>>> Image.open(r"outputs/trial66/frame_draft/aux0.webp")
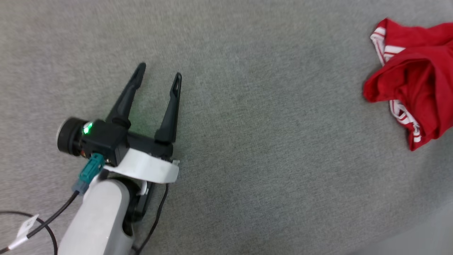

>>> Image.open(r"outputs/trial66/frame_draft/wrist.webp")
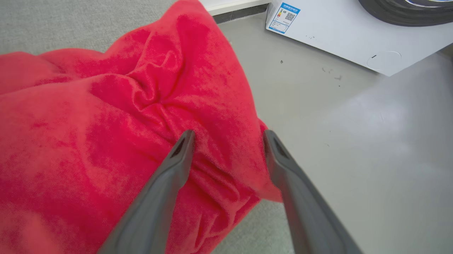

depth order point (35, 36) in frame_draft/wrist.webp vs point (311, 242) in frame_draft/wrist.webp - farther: Point (35, 36) in frame_draft/wrist.webp.
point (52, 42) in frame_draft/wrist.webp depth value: 13.6cm.
